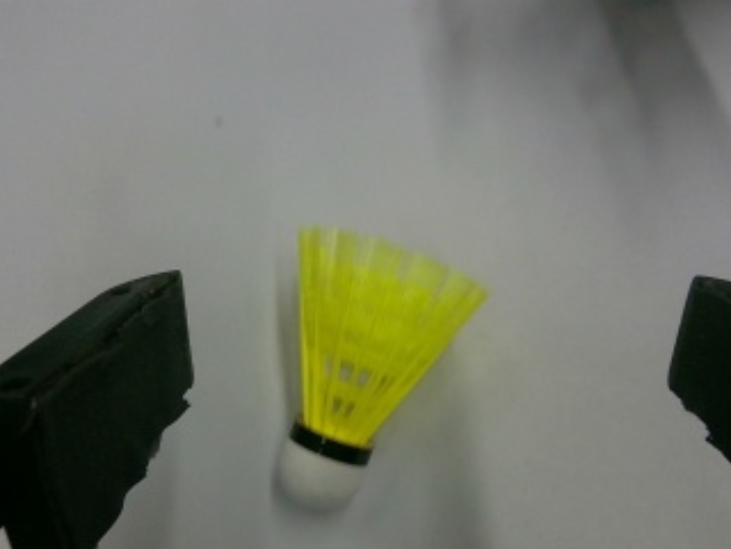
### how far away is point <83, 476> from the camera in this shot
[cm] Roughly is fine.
6 cm

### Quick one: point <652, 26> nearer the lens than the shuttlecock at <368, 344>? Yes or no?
no

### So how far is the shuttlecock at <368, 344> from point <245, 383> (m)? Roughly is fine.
0.06 m

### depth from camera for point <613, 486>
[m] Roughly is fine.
0.16 m

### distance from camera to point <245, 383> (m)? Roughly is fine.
0.18 m

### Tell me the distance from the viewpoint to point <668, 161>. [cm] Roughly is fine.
21 cm

